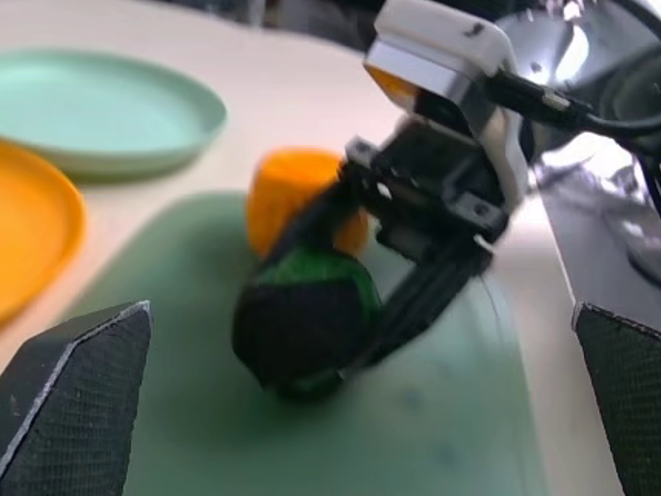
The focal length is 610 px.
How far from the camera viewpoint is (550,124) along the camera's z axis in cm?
20.5

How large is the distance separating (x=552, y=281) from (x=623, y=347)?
31.2 centimetres

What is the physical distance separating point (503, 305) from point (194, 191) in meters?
0.197

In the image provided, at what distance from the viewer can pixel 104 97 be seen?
472 millimetres

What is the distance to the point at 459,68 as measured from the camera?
203 mm

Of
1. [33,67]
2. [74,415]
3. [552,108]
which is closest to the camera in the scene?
[74,415]

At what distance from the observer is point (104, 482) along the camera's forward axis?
77 millimetres

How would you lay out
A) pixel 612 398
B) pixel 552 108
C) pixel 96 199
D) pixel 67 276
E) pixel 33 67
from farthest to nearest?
pixel 33 67, pixel 96 199, pixel 67 276, pixel 552 108, pixel 612 398

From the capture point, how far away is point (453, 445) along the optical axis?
24.6 centimetres

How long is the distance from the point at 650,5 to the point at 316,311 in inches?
8.61

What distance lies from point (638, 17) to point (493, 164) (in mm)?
114

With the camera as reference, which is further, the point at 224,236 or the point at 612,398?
the point at 224,236

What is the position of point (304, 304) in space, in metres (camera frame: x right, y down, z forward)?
(-0.009, 0.020, 0.214)

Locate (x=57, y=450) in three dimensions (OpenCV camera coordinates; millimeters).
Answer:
(-30, 22, 65)

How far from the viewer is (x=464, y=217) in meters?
0.241

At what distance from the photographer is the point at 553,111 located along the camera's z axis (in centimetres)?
20.2

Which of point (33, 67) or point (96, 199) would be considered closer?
point (96, 199)

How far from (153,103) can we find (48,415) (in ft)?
1.483

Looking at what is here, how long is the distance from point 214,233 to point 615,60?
0.715 ft

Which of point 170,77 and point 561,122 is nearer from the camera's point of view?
point 561,122

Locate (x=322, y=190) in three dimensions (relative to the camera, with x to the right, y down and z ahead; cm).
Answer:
(-0.4, -2.6, 27.6)

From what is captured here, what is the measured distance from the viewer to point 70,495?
6.8 centimetres

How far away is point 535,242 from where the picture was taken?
0.430 metres
